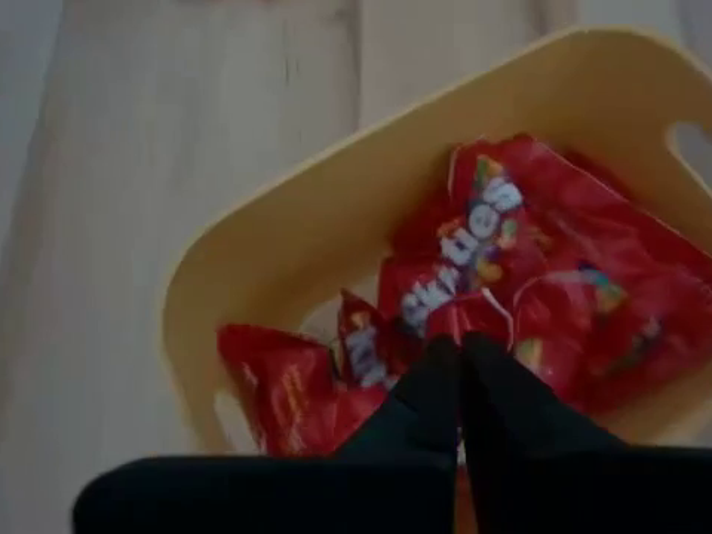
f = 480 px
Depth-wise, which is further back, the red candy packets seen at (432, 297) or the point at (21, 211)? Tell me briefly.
The point at (21, 211) is the more distant one.
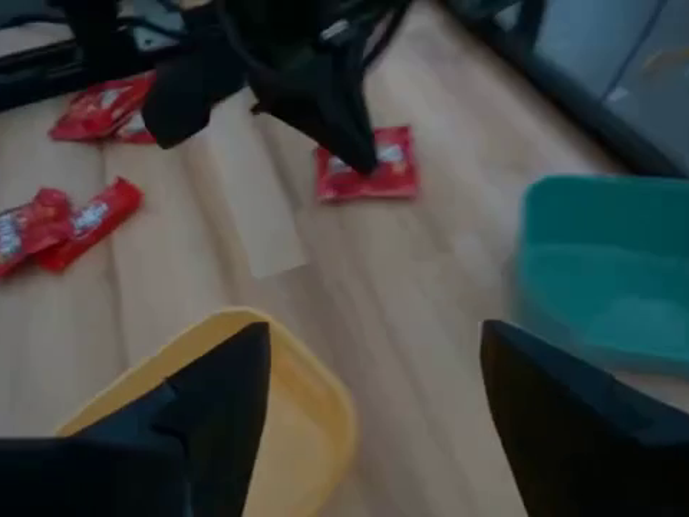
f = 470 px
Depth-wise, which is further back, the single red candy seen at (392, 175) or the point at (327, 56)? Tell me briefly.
The single red candy seen at (392, 175) is the more distant one.
